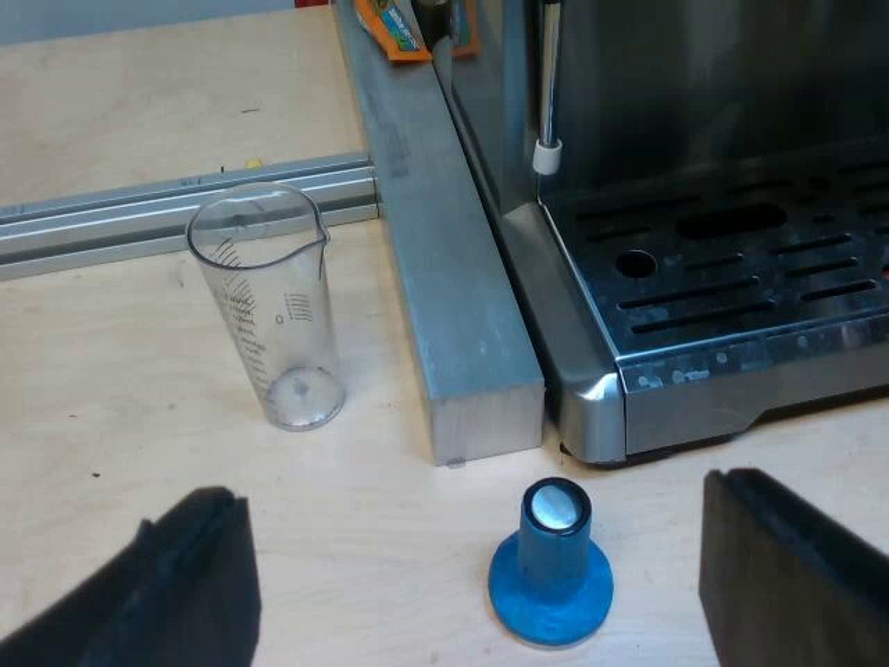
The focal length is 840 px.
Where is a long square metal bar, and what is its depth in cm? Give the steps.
Position in the image: (445, 264)
Edge pixels: (387, 235), (483, 213)
Size in pixels = sqrt((483 - 387)**2 + (235 - 213)**2) = 98 px
True size ~ 5.0 cm
Depth = focal length * true size / size in pixels = 840 * 5.0 / 98 = 42.9 cm
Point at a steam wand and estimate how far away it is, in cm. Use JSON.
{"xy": [547, 99], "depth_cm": 38.0}
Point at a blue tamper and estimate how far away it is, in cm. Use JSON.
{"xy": [552, 570], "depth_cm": 30.8}
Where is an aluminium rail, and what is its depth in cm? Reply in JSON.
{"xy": [139, 214], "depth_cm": 47.9}
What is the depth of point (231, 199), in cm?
34.4
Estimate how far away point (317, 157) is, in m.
0.551
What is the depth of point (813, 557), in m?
0.090
